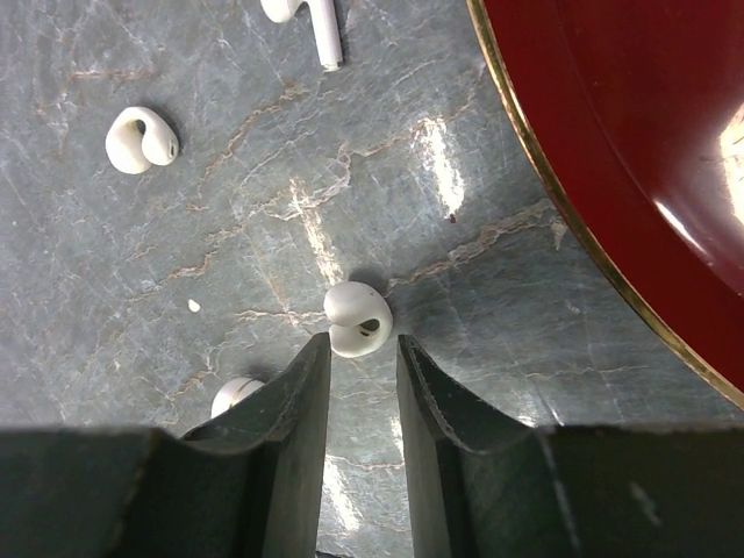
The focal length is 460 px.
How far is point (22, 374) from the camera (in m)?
0.348
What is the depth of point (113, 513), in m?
0.030
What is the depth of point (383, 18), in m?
0.115
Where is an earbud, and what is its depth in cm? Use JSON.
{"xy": [133, 150], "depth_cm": 16.6}
